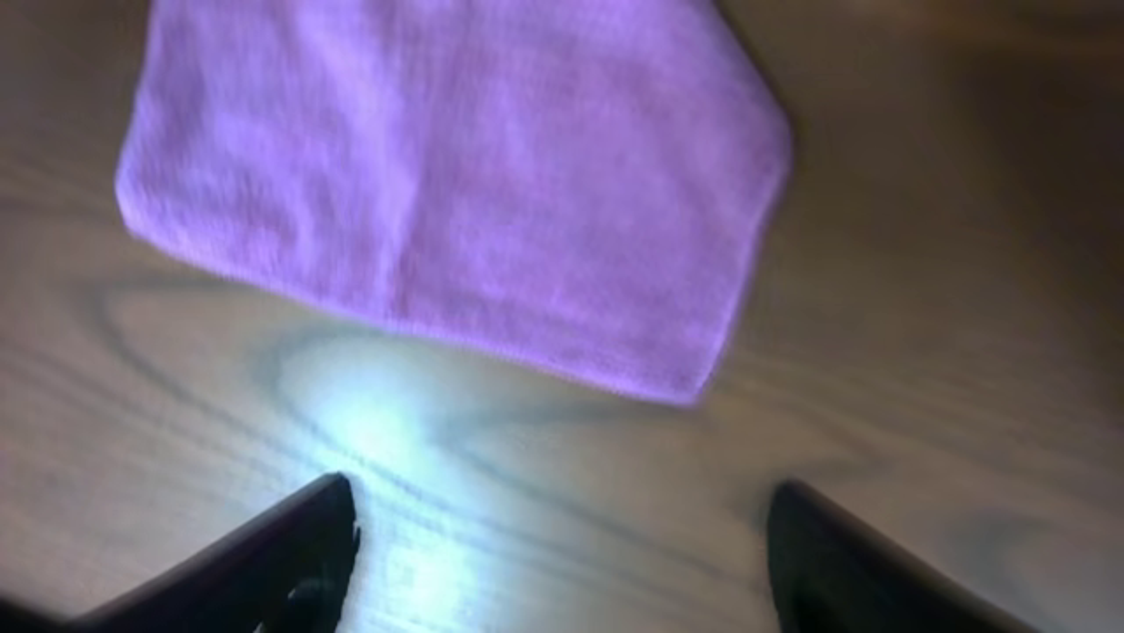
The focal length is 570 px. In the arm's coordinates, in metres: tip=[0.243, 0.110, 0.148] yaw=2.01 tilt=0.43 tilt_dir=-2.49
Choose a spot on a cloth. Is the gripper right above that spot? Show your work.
Cloth: pixel (482, 169)
Going straight down, the gripper lands at: (592, 389)
Offset right in the picture ≈ -0.047 m
Offset up in the picture ≈ 0.095 m
Picture right, in the arm's axes = (cos(yaw), sin(yaw)) = (cos(2.01), sin(2.01)) = (-0.425, 0.905)
Picture up, in the arm's axes = (-sin(yaw), cos(yaw)) = (-0.905, -0.425)
Move = offset right × picture right + offset up × picture up = -0.047 × (-0.425, 0.905) + 0.095 × (-0.905, -0.425) = (-0.066, -0.083) m
New position = tip + move = (0.243, 0.110) + (-0.066, -0.083) = (0.177, 0.027) m
Distance to move = √((-0.066)² + (-0.083)²) = 0.106 m
Lined up (within 0.02 m)? 0.106 ≥ 0.02, so no
